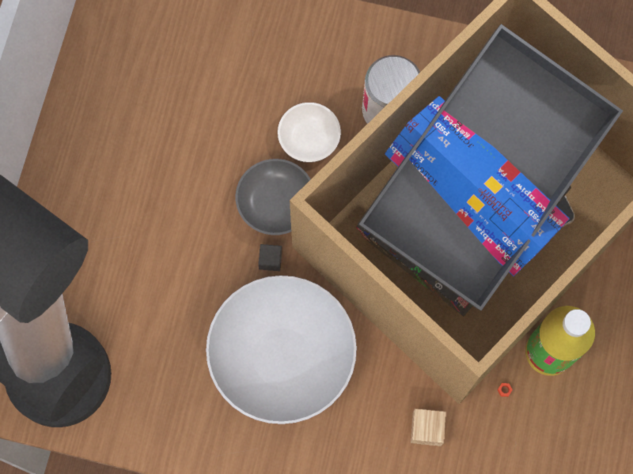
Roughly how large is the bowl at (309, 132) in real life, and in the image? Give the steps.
Real size ≈ 8.4 cm
Edges: (278, 132), (340, 132)
Size in pixels = 340 - 278 = 62 px
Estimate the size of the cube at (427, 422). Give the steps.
Real size ≈ 4.3 cm
Edges: (426, 444), (429, 410)
Size in pixels = sqrt((429 - 426)^2 + (444 - 410)^2) = 34 px
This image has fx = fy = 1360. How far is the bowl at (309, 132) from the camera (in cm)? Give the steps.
Distance from the camera = focal length * real size / size in pixels = 1360 * 8.4 / 62 = 184.3 cm
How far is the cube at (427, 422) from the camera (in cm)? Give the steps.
Distance from the camera = focal length * real size / size in pixels = 1360 * 4.3 / 34 = 172.0 cm
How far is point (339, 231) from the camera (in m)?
1.81
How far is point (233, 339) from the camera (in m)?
1.75
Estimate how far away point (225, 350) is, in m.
1.74
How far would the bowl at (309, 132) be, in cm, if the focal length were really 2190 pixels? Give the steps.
Distance from the camera = focal length * real size / size in pixels = 2190 * 8.4 / 62 = 296.7 cm
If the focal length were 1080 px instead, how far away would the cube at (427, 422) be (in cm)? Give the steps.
Distance from the camera = focal length * real size / size in pixels = 1080 * 4.3 / 34 = 136.6 cm
